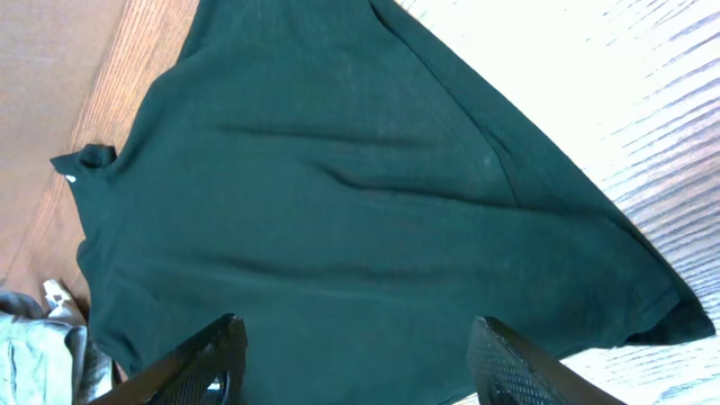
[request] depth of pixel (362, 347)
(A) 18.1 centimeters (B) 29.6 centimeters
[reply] B
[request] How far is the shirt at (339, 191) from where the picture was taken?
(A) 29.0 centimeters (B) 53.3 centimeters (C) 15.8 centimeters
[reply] A
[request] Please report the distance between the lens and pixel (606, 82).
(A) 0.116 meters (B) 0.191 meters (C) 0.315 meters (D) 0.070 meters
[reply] B
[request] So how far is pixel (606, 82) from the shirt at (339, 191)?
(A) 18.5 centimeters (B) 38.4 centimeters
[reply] A
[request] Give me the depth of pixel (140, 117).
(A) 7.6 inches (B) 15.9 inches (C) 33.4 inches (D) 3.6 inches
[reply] B
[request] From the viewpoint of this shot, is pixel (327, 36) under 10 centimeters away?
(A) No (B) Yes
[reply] A
